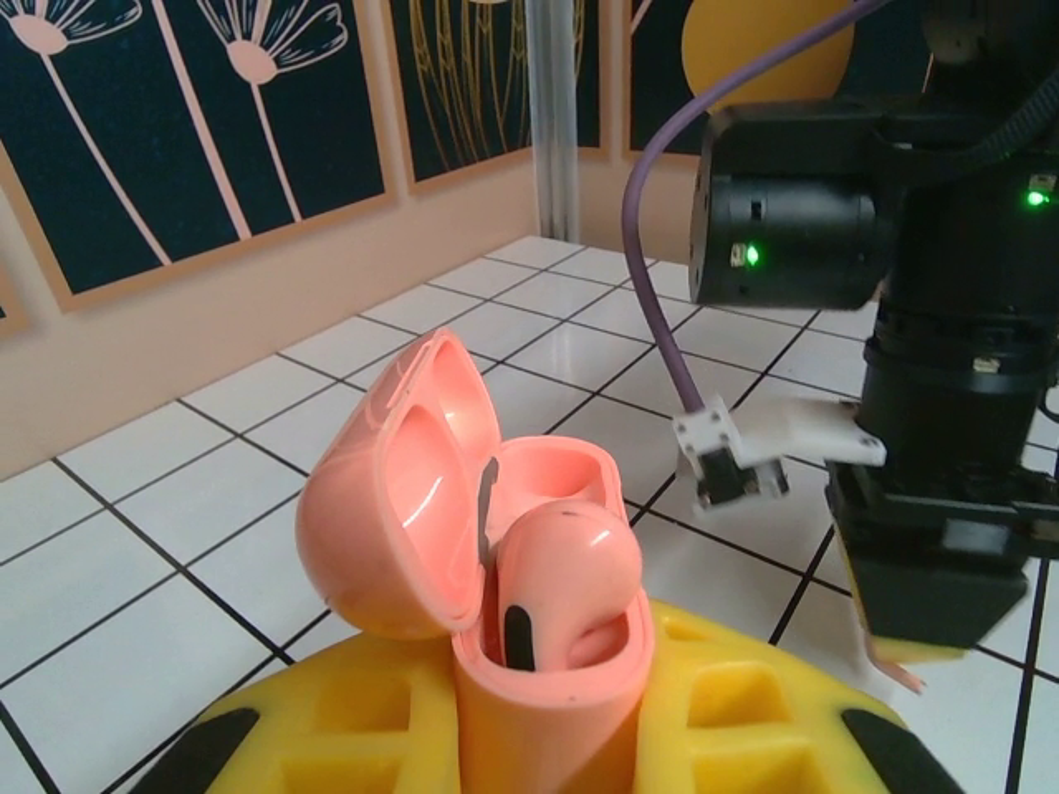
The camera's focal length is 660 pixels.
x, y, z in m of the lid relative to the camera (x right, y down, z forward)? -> [-0.012, 0.012, 0.059]
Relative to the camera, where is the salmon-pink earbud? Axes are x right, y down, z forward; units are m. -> [0.004, 0.017, 0.070]
